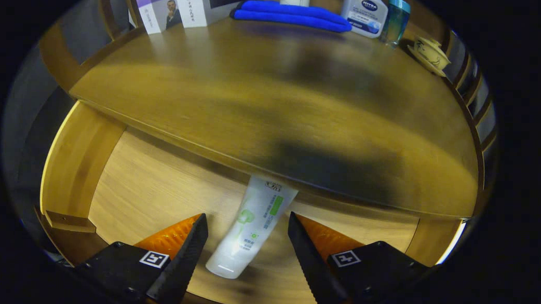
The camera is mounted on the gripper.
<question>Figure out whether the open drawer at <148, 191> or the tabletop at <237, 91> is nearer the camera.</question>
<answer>The tabletop is nearer the lens.</answer>
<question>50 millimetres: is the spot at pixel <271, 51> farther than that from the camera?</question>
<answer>Yes</answer>
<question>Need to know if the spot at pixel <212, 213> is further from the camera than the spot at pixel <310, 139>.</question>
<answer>Yes</answer>
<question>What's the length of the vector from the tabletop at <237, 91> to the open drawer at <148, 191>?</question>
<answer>Roughly 173 millimetres in a straight line.</answer>
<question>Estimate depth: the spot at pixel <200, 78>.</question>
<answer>It's roughly 88 millimetres from the lens.</answer>
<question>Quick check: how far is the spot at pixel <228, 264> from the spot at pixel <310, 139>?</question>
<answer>I'd say 135 millimetres.</answer>
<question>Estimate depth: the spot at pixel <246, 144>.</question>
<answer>Approximately 71 millimetres.</answer>
